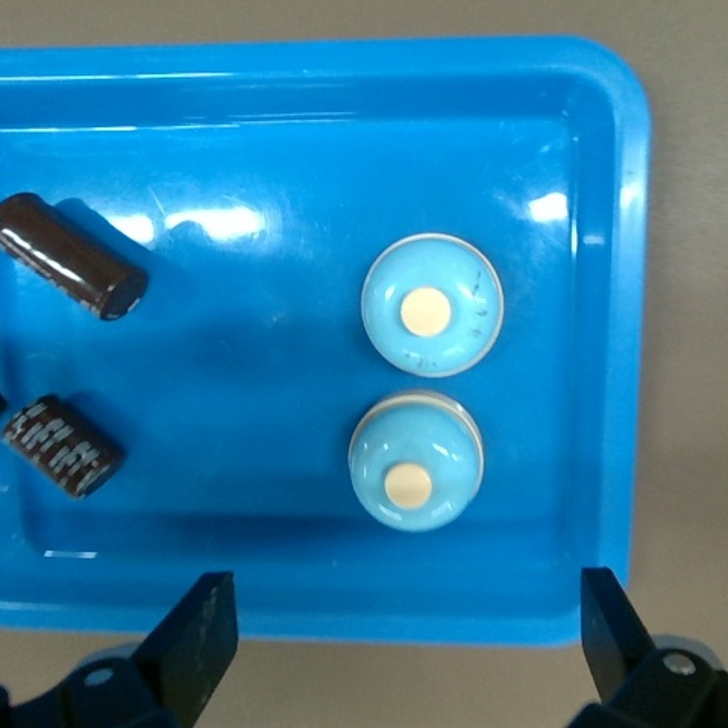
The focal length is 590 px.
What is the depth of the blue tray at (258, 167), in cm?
26.1
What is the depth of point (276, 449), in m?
0.293
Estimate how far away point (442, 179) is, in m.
0.266
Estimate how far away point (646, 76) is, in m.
0.257
